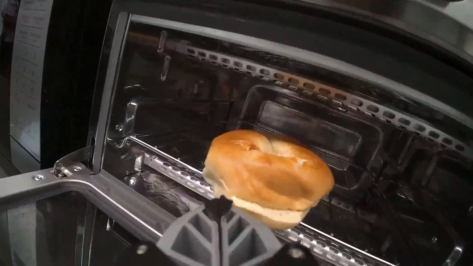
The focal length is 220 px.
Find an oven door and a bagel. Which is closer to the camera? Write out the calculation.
Oven door: at (25, 192), depth: about 15.6 cm
Bagel: at (267, 177), depth: about 12.7 cm
Compare the depths: 12.7 < 15.6
Closer: bagel
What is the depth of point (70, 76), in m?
0.201
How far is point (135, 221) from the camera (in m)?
0.175
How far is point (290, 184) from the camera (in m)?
0.129
